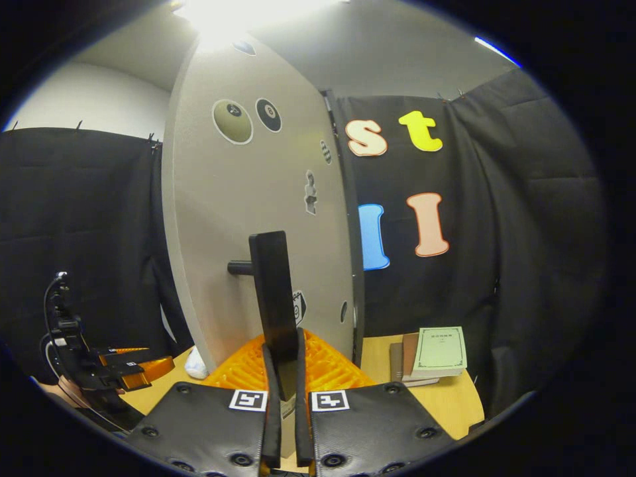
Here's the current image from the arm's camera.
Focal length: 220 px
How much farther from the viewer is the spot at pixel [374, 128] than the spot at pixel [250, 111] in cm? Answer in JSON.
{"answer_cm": 75.7}
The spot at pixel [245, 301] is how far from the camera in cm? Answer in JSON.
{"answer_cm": 12.2}
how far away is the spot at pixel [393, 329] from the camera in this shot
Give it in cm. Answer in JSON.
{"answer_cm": 88.3}
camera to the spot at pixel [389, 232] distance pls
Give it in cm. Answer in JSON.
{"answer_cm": 89.0}
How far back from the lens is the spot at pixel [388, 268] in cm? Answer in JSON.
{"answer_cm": 89.0}
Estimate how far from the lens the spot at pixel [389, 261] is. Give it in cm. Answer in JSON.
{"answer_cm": 89.0}
